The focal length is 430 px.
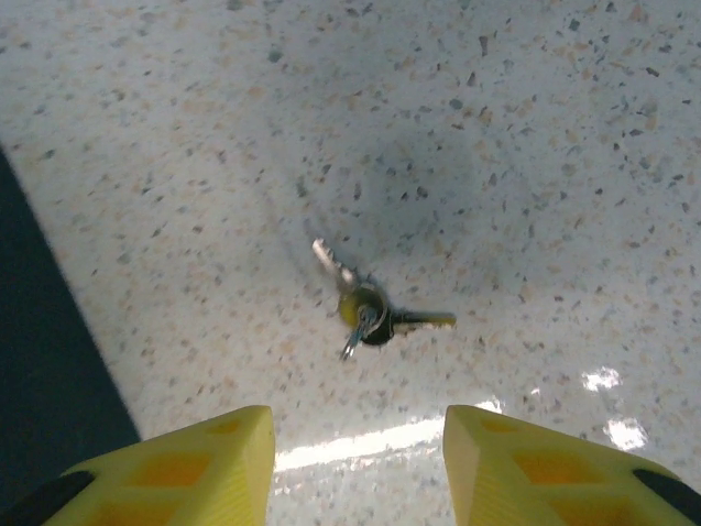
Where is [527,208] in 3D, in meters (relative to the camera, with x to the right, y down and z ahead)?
(0.048, -0.015, 0.116)

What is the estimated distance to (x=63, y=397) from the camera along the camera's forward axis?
14.8cm

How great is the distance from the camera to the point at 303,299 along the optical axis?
0.427 ft

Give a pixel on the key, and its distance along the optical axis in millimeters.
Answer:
(367, 313), 125 millimeters

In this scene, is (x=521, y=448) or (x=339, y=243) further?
(x=339, y=243)

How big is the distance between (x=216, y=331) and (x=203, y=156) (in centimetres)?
5.4

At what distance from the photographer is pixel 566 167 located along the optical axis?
0.11m

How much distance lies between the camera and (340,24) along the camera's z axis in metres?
0.11

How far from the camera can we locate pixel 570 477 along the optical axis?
6.8cm

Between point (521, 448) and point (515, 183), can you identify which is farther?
point (515, 183)

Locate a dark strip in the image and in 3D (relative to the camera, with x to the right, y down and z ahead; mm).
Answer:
(42, 363), at (-107, 35, 147)

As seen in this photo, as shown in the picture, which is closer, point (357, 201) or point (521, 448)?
point (521, 448)

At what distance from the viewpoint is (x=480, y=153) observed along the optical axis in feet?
0.38

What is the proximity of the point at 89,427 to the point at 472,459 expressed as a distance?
13.7cm

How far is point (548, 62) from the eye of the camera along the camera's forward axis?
109mm

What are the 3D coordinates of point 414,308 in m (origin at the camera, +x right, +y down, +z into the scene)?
(0.019, 0.013, 0.126)

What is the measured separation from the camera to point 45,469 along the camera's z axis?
0.503 feet

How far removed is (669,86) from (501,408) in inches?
3.78

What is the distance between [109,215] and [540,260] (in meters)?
0.13
